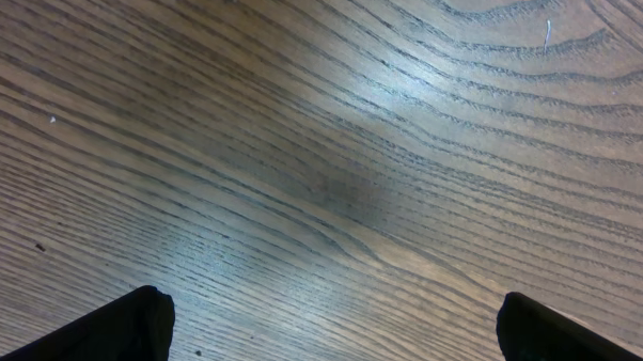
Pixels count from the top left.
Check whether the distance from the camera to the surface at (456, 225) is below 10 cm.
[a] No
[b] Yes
[a] No
